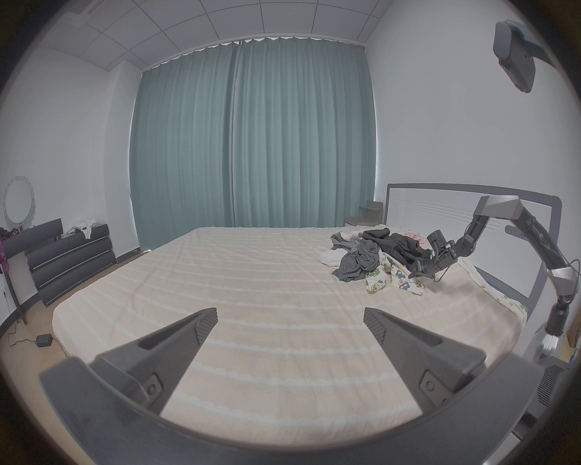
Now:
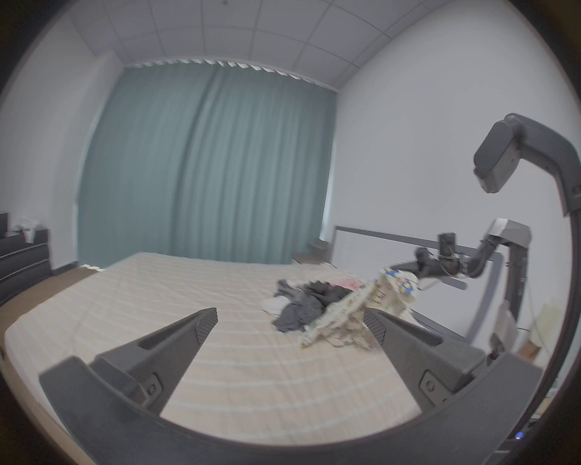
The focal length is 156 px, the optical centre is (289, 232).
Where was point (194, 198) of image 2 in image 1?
[242, 173]
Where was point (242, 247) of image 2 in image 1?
[295, 215]
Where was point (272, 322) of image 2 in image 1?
[332, 273]
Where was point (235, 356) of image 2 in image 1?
[297, 301]
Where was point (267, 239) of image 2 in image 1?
[319, 203]
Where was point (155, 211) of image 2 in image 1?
[207, 191]
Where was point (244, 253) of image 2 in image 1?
[297, 220]
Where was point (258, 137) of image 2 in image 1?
[294, 104]
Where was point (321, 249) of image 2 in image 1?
[375, 211]
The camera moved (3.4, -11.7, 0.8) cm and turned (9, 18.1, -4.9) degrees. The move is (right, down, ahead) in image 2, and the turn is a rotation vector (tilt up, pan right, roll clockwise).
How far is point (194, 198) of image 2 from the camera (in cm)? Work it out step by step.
Match in image 1: (242, 173)
Lens distortion: too large to triangulate
Estimated depth ≈ 148.2 cm
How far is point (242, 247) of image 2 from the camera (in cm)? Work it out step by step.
Match in image 1: (295, 215)
Lens distortion: small
Corrected for the turn = (295, 215) rotated by (-9, -18.1, 4.9) degrees = (245, 238)
Shift in y = 238 - 247 = -9 px, too small to triangulate
Estimated depth ≈ 170.9 cm
